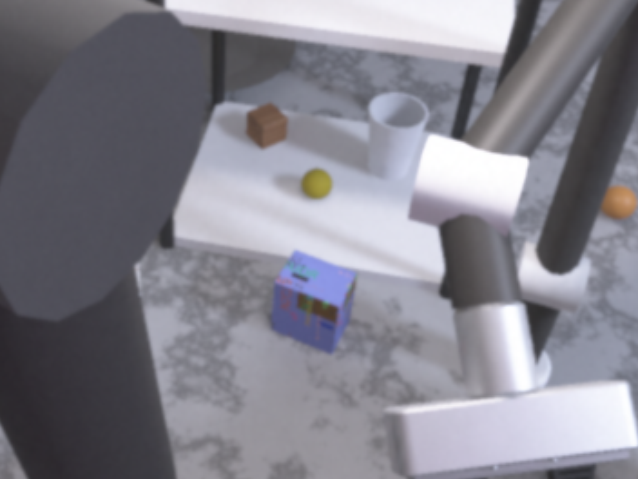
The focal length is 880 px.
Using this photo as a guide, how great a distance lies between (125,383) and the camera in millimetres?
372

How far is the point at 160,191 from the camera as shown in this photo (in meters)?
0.291

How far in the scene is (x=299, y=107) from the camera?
1.272 metres

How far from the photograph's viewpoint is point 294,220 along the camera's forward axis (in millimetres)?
1092

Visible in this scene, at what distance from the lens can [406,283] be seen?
3.454 ft

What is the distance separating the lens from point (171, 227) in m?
1.036

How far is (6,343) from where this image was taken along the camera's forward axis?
31.3 centimetres

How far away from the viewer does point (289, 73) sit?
1327 mm

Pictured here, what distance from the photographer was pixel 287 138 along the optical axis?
1.198 m
